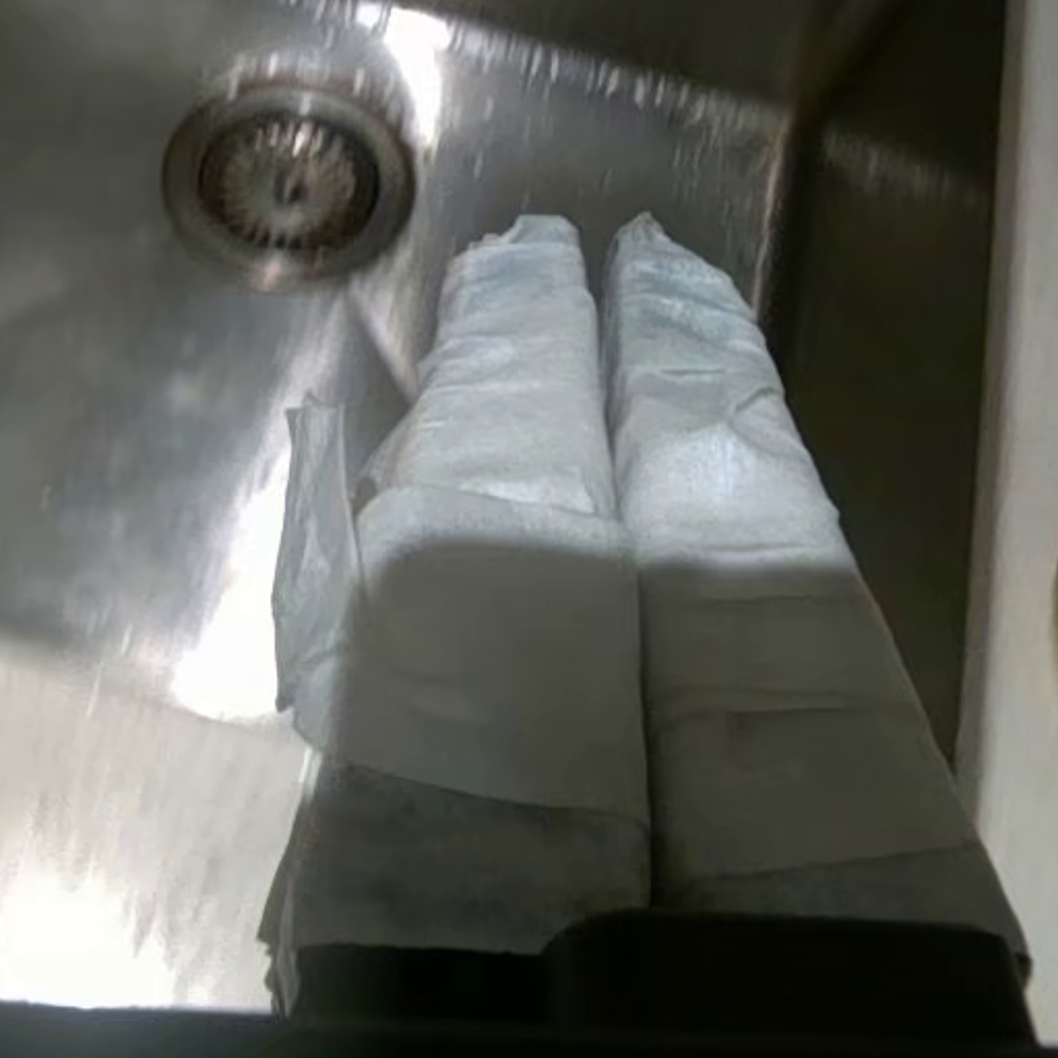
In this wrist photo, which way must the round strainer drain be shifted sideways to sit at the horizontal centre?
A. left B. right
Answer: B
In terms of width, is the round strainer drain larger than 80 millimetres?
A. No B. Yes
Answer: B
